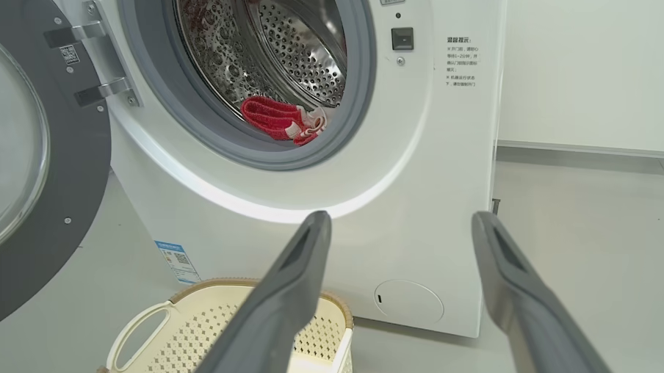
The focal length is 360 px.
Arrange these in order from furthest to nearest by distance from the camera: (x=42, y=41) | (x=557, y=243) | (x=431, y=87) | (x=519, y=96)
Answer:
1. (x=519, y=96)
2. (x=557, y=243)
3. (x=42, y=41)
4. (x=431, y=87)

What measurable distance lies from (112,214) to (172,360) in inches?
26.17

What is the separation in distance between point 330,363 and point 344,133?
1.020ft

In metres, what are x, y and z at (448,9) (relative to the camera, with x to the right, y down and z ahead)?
(0.093, -0.143, 0.288)

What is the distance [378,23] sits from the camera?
1.085ft

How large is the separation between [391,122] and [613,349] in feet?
1.47

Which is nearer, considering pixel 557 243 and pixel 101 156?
pixel 101 156

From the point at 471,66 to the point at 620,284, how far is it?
500 mm

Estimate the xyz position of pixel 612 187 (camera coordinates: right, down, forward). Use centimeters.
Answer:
(65.6, -0.2, 75.4)

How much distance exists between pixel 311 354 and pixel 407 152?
317 millimetres

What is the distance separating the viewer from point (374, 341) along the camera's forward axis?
527 millimetres

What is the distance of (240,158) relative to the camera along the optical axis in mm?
478

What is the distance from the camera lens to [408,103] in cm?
35.3

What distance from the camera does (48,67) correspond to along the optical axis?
41.6cm

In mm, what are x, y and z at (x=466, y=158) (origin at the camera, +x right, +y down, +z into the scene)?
(131, -29, 343)

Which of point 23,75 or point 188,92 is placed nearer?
point 23,75

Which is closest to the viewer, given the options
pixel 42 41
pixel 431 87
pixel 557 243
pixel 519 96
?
pixel 431 87

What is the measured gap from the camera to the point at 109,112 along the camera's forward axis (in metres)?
0.51

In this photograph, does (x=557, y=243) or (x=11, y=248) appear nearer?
(x=11, y=248)

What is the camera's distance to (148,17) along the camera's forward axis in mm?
460

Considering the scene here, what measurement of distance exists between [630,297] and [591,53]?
512mm

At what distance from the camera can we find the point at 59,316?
69.2 centimetres

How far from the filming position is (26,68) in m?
0.40
